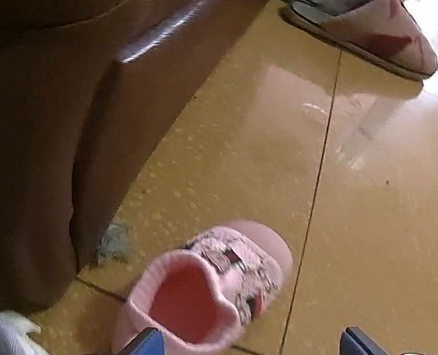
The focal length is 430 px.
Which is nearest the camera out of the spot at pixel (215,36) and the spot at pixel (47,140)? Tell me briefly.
Looks like the spot at pixel (47,140).

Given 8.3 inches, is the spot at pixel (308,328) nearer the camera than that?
Nope.

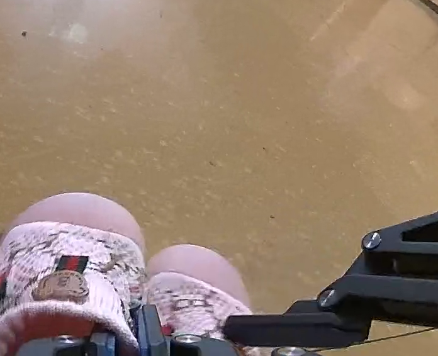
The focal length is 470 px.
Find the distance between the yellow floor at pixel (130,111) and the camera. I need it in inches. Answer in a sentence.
It's roughly 11.5 inches from the lens.

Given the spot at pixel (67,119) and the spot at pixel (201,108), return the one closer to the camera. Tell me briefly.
Should be the spot at pixel (67,119).

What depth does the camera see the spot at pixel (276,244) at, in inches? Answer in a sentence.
The spot at pixel (276,244) sits about 11.5 inches away.

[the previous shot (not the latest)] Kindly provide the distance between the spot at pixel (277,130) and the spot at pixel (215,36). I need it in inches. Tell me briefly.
About 4.3 inches.

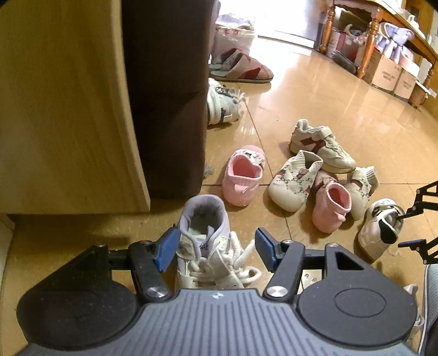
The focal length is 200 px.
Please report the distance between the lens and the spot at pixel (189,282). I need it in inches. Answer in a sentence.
I'd say 7.0 inches.

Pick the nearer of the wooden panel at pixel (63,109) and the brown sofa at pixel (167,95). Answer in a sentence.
The wooden panel is closest.

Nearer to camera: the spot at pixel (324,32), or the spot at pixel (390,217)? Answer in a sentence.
The spot at pixel (390,217) is the nearer one.

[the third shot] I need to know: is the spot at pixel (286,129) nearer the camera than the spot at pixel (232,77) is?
Yep.

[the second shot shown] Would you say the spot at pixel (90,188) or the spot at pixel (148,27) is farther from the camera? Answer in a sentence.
I'd go with the spot at pixel (148,27).

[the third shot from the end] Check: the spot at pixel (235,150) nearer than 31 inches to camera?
Yep.

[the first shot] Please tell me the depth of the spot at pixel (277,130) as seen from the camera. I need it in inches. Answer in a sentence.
I'd say 15.6 inches.

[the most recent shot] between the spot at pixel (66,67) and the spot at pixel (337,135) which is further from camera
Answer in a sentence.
The spot at pixel (337,135) is further.

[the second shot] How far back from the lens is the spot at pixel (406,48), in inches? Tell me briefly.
Somewhere near 32.2 inches.

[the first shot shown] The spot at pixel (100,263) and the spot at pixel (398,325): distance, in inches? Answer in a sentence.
I'd say 8.6 inches.

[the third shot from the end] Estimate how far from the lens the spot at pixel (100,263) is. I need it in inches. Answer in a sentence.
That's 9.9 inches.

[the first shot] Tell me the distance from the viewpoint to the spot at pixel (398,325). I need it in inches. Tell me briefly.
11.3 inches or so.

